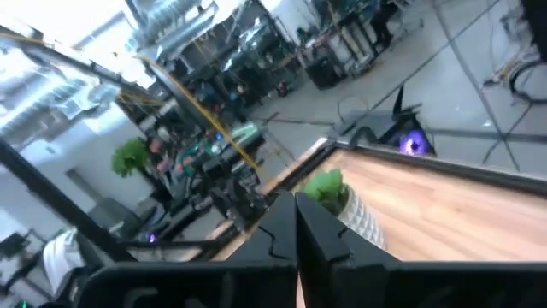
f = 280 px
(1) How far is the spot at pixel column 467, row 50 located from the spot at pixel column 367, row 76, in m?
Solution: 1.40
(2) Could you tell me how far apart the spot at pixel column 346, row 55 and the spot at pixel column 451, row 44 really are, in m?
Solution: 1.59
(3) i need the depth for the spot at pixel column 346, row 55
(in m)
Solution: 4.60
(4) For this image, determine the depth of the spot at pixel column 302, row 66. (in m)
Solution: 4.97
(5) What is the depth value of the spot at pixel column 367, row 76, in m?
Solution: 4.22
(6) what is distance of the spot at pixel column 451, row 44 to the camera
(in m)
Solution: 3.35
